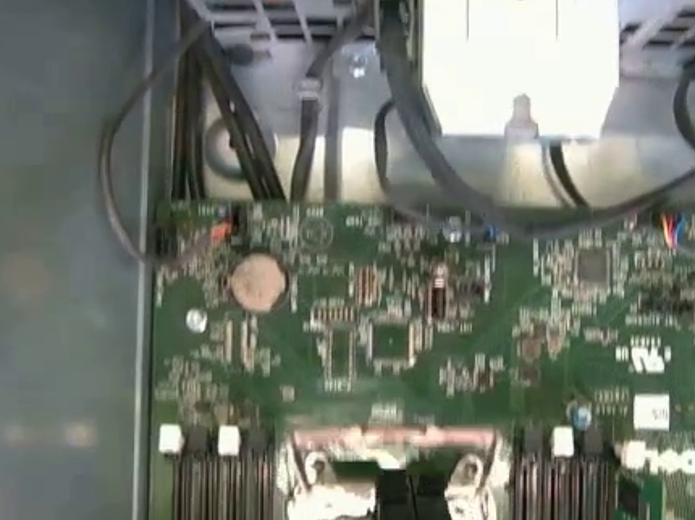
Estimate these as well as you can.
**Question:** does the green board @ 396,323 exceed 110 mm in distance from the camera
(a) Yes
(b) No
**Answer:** (a) Yes

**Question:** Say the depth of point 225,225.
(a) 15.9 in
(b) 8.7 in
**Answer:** (b) 8.7 in

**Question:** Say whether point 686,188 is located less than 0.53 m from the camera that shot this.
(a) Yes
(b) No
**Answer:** (a) Yes

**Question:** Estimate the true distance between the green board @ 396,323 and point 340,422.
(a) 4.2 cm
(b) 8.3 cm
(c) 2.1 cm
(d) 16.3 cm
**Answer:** (a) 4.2 cm

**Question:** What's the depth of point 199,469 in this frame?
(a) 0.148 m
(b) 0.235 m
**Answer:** (b) 0.235 m

